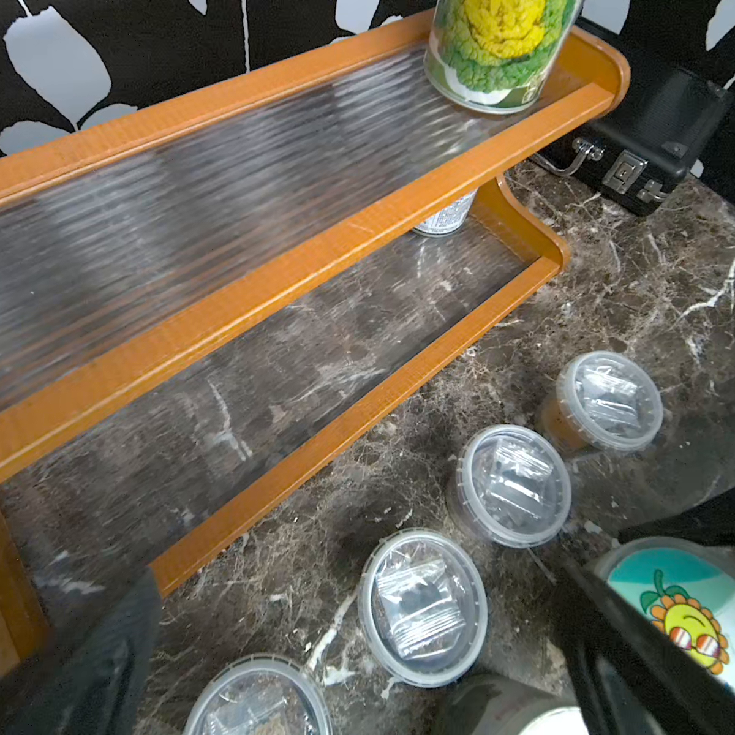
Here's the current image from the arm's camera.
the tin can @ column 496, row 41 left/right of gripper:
right
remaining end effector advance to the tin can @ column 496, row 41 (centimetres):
22
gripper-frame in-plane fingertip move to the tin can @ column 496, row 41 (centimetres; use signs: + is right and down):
8, -13
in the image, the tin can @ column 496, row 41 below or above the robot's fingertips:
above
